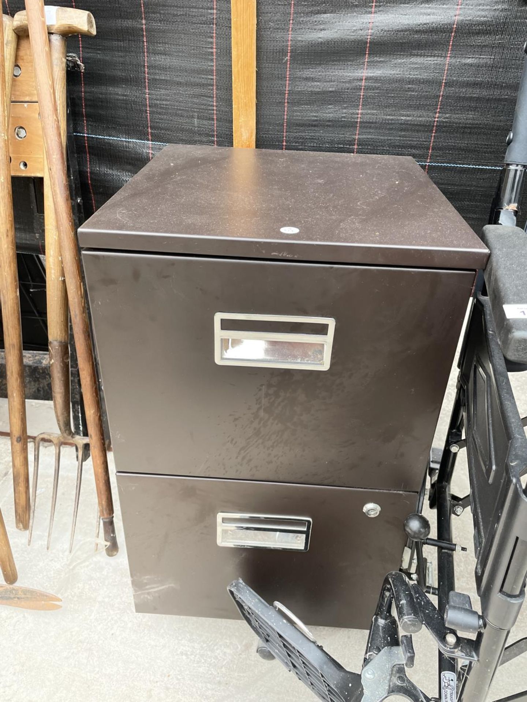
Depth-wise, the drawer label holder near (263, 531) or the brown metal filing cabinet near (272, 370): which comes first?
the brown metal filing cabinet
Between the top drawer near (274, 400) and the drawer label holder near (263, 531), how far is it?
25.7cm
Depth of the top drawer near (274, 400) from the viewer?
103.9cm
From where this photo was taken, how far away is the point at (198, 335)?
99.0cm
i need the depth for the point at (338, 540)
118.4cm
dist the brown metal filing cabinet near (272, 370) to the point at (208, 461)?
19.8cm
